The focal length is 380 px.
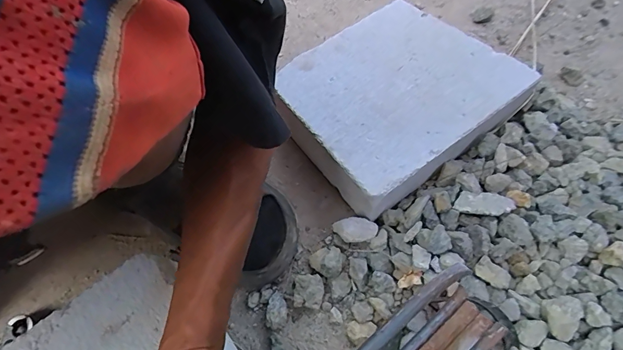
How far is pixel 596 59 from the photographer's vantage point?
1.714ft

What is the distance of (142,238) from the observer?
1.448ft

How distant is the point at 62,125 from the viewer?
0.079 metres

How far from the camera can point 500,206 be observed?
39.2cm

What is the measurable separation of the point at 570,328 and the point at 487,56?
0.291 meters

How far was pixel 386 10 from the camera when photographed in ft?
1.576

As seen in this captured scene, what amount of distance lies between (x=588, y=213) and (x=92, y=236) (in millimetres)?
533

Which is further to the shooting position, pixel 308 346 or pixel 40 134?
pixel 308 346

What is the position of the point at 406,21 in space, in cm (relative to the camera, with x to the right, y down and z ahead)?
(11.9, -19.1, 47.0)

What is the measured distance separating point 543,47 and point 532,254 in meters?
0.330

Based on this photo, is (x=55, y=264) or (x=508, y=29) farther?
(x=508, y=29)

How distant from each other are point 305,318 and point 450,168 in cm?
22.5

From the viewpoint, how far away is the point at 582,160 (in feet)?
1.403

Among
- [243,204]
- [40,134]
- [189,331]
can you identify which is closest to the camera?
[40,134]

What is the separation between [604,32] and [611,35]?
0.010 metres

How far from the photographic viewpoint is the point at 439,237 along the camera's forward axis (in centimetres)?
38.2

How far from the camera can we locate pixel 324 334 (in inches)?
15.38

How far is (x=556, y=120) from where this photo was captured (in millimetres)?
458

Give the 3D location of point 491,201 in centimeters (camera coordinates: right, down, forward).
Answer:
(18.8, 2.7, 39.9)

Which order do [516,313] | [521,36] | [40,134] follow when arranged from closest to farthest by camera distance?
[40,134]
[516,313]
[521,36]

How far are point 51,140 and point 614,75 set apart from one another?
2.111 feet

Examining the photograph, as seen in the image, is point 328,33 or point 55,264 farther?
point 328,33

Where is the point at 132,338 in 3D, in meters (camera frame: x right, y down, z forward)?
(-0.145, 0.133, 0.318)
